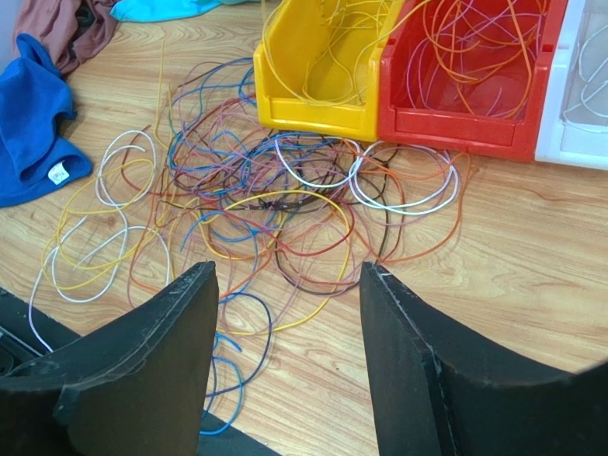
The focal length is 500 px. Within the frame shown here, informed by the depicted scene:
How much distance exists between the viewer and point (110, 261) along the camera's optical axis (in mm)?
513

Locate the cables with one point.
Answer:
(264,196)

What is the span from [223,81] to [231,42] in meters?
0.063

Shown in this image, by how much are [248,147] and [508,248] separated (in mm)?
266

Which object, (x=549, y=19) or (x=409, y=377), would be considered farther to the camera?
(x=549, y=19)

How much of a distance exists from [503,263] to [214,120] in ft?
1.103

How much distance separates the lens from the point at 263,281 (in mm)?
435

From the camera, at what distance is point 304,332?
40.1cm

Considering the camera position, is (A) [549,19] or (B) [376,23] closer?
(A) [549,19]

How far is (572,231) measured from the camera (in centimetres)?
36.1

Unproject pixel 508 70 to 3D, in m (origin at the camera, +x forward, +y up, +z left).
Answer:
(0.433, 0.136, -0.177)

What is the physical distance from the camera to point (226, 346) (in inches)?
16.49

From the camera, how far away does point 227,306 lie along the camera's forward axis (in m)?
0.437

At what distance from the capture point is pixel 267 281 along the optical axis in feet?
1.423

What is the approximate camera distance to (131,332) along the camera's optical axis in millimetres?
92

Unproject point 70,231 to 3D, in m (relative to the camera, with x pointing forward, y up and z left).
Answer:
(0.555, -0.004, 0.264)

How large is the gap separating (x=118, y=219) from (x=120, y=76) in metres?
0.232

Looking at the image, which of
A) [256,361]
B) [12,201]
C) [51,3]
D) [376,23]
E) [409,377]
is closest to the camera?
[409,377]
